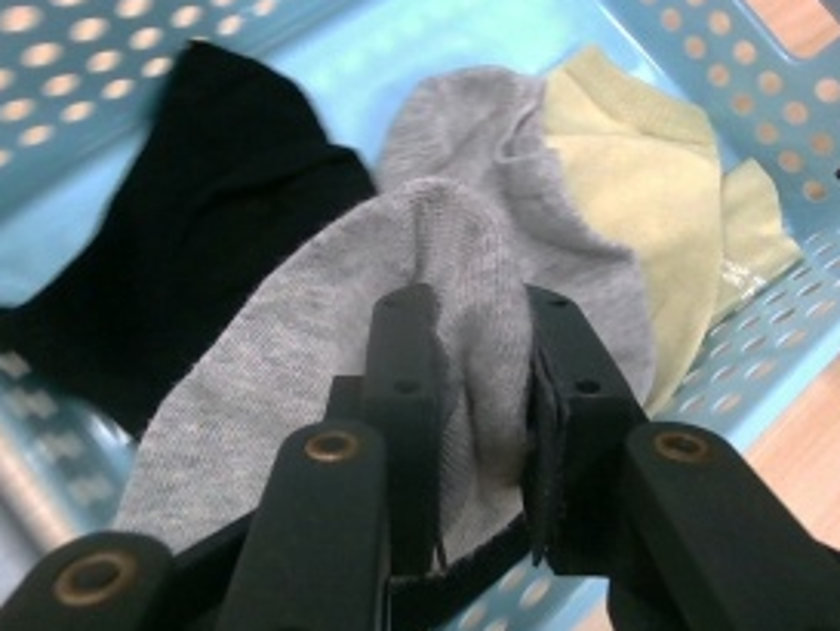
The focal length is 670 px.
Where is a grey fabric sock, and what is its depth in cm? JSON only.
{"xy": [466, 136], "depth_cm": 24.8}
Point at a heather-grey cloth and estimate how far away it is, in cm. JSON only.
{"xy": [300, 324], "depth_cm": 12.4}
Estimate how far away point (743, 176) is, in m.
0.268
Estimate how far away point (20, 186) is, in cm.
22.5
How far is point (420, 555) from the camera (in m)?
0.079
